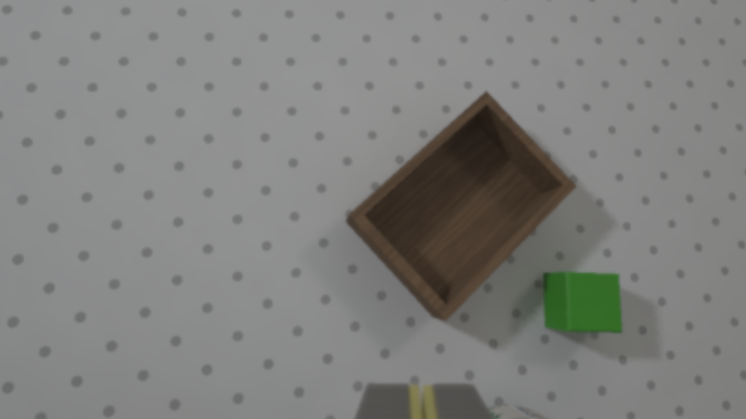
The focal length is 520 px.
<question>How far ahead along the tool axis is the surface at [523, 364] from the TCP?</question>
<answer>Approx. 15.3 cm</answer>
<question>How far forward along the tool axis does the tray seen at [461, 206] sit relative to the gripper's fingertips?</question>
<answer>Approx. 17.4 cm</answer>
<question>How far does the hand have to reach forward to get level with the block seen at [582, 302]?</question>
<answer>Approx. 14.1 cm</answer>
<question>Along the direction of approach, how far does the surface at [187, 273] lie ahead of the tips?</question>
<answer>Approx. 14.9 cm</answer>
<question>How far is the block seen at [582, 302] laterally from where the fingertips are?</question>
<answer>8.5 cm to the right</answer>
